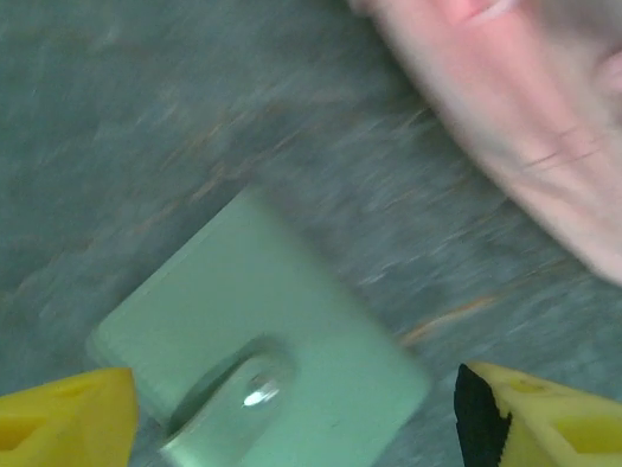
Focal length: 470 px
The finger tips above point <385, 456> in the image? yes
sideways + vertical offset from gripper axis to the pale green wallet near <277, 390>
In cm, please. 0.5 to the left, 5.1 down
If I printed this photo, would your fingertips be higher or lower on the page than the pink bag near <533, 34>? lower
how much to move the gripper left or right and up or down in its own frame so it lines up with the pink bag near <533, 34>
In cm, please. 8.4 to the right, 5.9 up
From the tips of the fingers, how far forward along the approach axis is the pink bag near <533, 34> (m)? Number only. 0.106
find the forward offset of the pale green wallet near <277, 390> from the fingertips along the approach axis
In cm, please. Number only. 4.8
